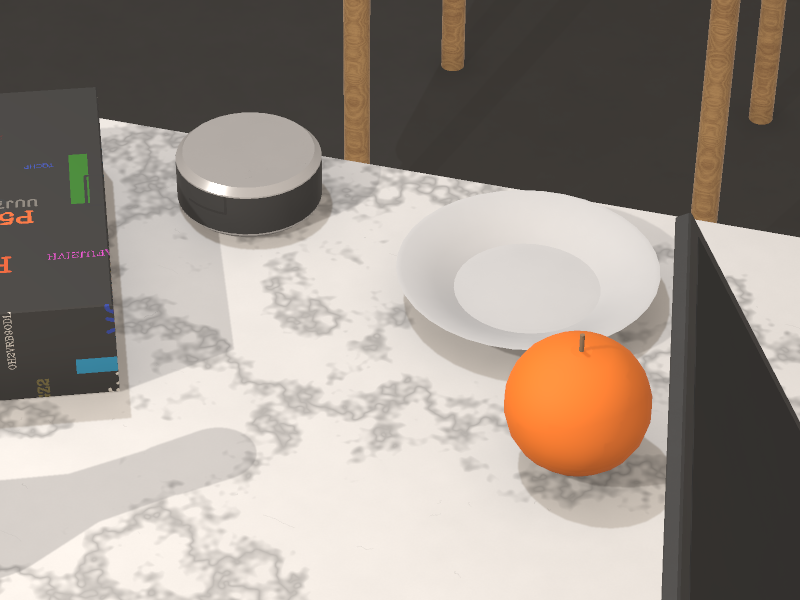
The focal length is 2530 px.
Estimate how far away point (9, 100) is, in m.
1.462
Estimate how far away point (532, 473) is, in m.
1.300
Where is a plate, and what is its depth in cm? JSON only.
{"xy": [527, 268], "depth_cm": 143.1}
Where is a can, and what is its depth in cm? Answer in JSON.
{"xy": [249, 174], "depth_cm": 144.8}
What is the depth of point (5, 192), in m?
1.390
